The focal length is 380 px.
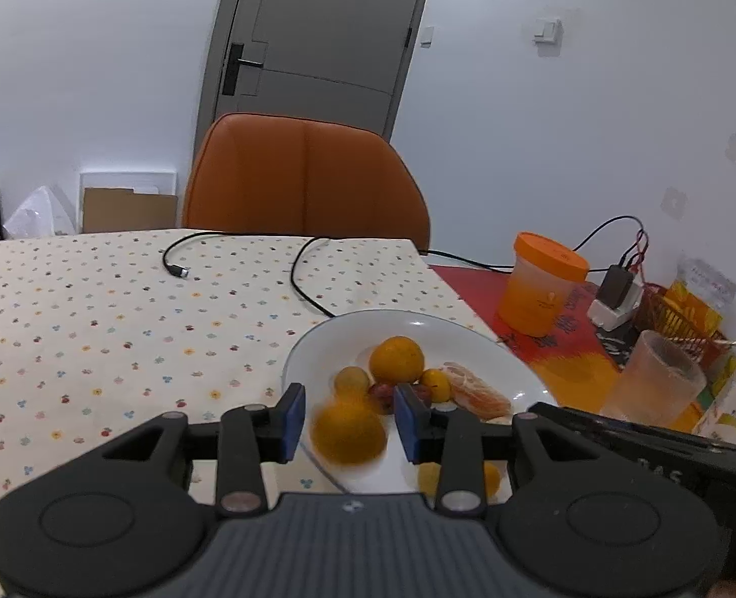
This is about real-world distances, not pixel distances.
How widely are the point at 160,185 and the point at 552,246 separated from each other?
1530mm

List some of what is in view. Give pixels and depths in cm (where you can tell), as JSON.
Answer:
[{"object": "blurred orange", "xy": [349, 433], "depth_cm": 13.6}, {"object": "black cable", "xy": [292, 276]}, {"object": "white plate", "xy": [305, 350], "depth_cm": 25.4}, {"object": "orange chair", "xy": [305, 178], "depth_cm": 64.5}]

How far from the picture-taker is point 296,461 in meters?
0.212

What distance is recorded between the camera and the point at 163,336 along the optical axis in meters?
0.274

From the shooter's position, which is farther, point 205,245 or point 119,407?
point 205,245

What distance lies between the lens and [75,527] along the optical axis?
0.128 feet

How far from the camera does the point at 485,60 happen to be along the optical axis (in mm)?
1071

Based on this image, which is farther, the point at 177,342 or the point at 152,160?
the point at 152,160

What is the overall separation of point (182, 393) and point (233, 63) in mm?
1511

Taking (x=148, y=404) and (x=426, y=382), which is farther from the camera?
(x=426, y=382)

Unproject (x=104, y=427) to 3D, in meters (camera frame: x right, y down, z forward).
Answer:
(-0.167, 0.082, 0.185)

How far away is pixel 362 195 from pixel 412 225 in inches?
4.40

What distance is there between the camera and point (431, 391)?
27.3 cm

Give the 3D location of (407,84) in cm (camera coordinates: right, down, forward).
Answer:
(19.0, -99.6, 154.1)

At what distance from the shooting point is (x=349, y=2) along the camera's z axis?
1264 millimetres

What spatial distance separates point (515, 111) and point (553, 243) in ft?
2.497

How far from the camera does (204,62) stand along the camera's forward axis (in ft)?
3.953

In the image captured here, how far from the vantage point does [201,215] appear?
474 millimetres
